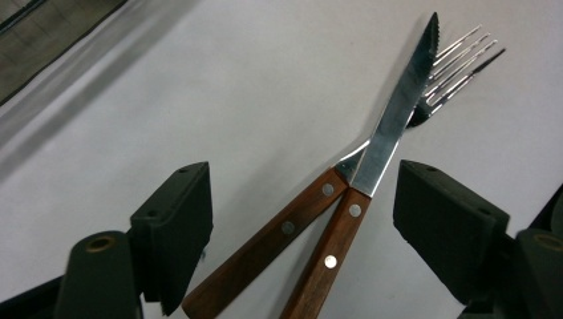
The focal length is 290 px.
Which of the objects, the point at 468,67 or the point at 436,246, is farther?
the point at 468,67

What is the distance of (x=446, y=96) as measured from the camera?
0.161 m

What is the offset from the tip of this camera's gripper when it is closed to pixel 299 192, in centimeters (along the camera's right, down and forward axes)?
(0.0, 0.9, 3.5)

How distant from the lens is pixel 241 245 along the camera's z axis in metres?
0.144

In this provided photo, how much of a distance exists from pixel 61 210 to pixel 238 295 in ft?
0.304

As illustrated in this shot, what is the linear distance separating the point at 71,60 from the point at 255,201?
0.114 meters

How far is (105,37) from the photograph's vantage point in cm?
14.3

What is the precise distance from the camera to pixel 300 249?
14.6cm

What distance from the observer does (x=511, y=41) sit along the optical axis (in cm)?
16.9

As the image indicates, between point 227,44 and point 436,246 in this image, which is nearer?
point 436,246

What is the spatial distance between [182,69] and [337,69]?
8.2cm

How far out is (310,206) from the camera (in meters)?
0.142

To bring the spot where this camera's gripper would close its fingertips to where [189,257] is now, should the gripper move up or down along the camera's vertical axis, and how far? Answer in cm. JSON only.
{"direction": "down", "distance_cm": 1.9}

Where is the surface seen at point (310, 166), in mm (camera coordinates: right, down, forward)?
(15, 4, 150)

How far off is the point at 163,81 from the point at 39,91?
0.191 feet

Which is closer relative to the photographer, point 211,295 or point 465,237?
point 465,237

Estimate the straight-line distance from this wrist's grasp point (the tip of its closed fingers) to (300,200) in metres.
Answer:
0.031

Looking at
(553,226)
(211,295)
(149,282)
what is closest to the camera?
(149,282)

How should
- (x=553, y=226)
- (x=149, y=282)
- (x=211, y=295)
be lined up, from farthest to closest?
(x=553, y=226), (x=211, y=295), (x=149, y=282)

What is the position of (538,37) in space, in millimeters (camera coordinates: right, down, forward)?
(153, -73, 171)

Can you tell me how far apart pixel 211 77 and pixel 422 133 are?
4.64 inches

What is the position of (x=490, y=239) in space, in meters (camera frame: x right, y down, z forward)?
(0.046, 0.018, 0.063)

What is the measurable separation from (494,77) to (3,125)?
0.259 meters

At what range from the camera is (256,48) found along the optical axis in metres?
0.152

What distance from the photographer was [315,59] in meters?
0.155

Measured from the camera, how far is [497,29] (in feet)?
0.552

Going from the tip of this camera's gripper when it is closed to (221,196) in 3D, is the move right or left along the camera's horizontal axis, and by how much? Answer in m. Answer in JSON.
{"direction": "left", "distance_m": 0.040}
